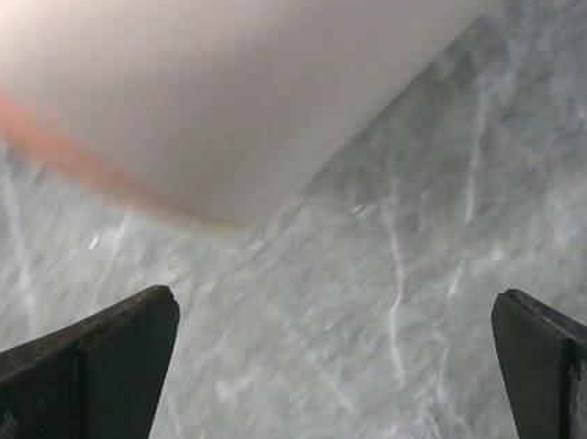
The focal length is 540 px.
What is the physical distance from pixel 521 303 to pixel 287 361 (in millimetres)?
217

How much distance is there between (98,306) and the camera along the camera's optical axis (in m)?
0.344

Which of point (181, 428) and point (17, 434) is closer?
point (17, 434)

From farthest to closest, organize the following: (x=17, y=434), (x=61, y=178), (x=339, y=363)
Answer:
1. (x=61, y=178)
2. (x=339, y=363)
3. (x=17, y=434)

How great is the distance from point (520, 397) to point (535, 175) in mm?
201

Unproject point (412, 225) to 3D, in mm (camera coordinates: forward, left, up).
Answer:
(306, -69, -3)

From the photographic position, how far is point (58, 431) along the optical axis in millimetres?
95

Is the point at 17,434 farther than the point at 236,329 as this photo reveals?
No

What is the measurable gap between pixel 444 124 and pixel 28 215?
10.16 inches

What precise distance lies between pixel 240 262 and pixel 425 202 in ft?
0.373

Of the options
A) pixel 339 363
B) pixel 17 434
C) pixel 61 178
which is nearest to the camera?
pixel 17 434

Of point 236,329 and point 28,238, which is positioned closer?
point 236,329

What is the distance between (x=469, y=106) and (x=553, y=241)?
9.0 cm

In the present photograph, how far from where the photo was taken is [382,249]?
12.20 inches

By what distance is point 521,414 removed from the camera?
12.1cm

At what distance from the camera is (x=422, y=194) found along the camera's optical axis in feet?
1.000

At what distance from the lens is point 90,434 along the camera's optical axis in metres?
0.106

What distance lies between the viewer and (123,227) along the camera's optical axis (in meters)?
0.340

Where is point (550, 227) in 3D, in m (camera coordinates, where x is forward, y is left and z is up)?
(0.291, -0.145, -0.005)

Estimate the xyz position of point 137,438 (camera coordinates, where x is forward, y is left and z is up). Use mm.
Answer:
(128, 36, -50)

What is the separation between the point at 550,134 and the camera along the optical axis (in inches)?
11.43

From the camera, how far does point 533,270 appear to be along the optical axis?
0.293 meters

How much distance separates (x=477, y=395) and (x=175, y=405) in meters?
0.181
